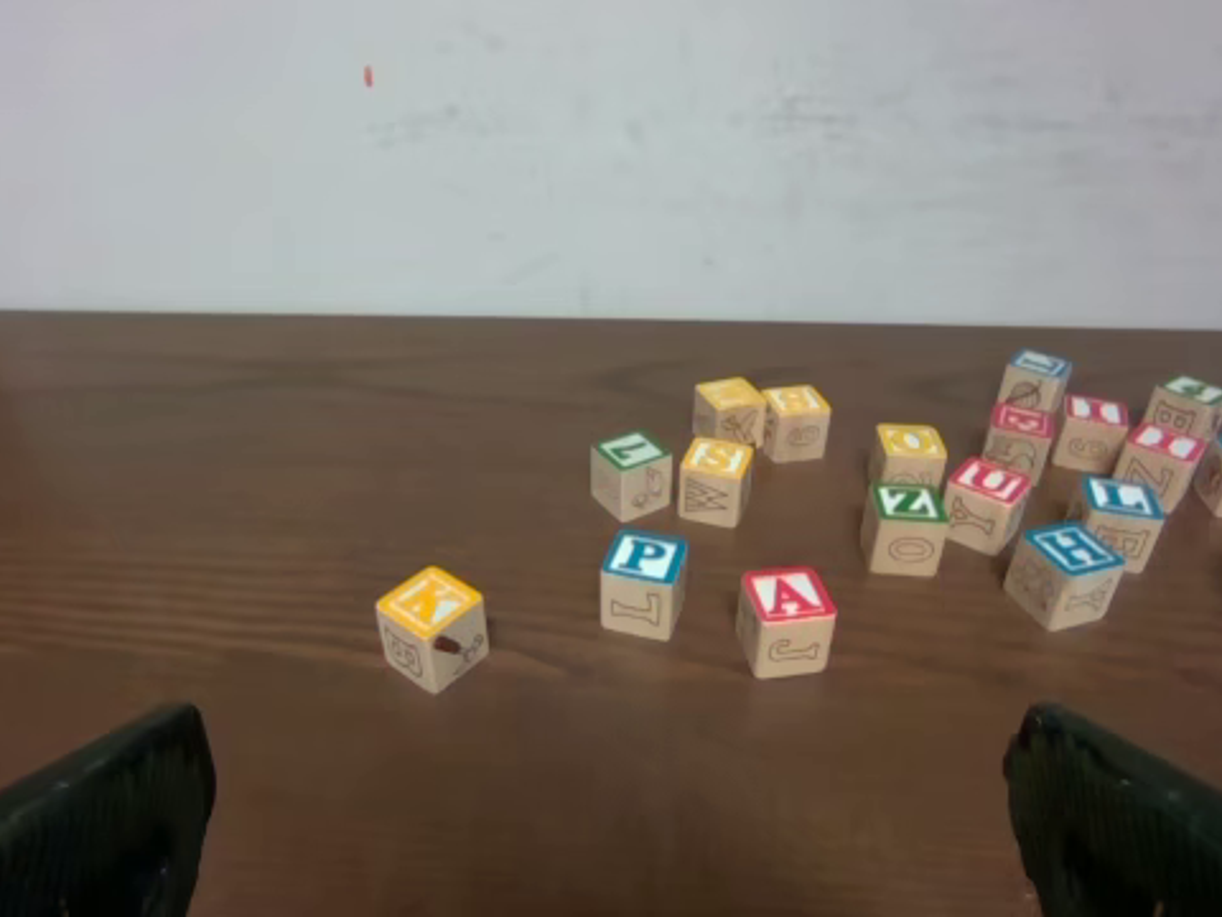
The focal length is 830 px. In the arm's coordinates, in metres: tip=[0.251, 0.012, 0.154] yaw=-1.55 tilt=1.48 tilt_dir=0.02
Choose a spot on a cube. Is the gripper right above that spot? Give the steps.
Cube: pixel (645, 561)
Going straight down, the gripper lands: below the image
Error right in the image ~ 0.018 m
Error up in the image ~ 0.200 m
Image right, in the arm's axes = (cos(yaw), sin(yaw)) = (cos(-1.55), sin(-1.55)) = (0.021, -1.000)
Image up, in the arm's axes = (-sin(yaw), cos(yaw)) = (1.000, 0.021)
Move = error right * image right + error up * image up = 0.018 * (0.021, -1.000) + 0.200 * (1.000, 0.021) = (0.200, -0.014) m
Goal = tip + move = (0.251, 0.012) + (0.200, -0.014) = (0.451, -0.002) m
Distance to move = sqrt(0.200**2 + (-0.014)**2) = 0.200 m
Lined up (within 0.02 m)? 0.200 >= 0.02, so no
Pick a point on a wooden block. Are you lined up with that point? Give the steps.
Wooden block: pixel (1065, 574)
Going straight down, the gripper lands: below the image
Error right in the image ~ 0.185 m
Error up in the image ~ 0.191 m
Image right, in the arm's axes = (cos(yaw), sin(yaw)) = (cos(-1.55), sin(-1.55)) = (0.021, -1.000)
Image up, in the arm's axes = (-sin(yaw), cos(yaw)) = (1.000, 0.021)
Move = error right * image right + error up * image up = 0.185 * (0.021, -1.000) + 0.191 * (1.000, 0.021) = (0.195, -0.181) m
Goal = tip + move = (0.251, 0.012) + (0.195, -0.181) = (0.446, -0.169) m
Distance to move = sqrt(0.195**2 + (-0.181)**2) = 0.266 m
Lined up (within 0.02 m)? 0.266 >= 0.02, so no
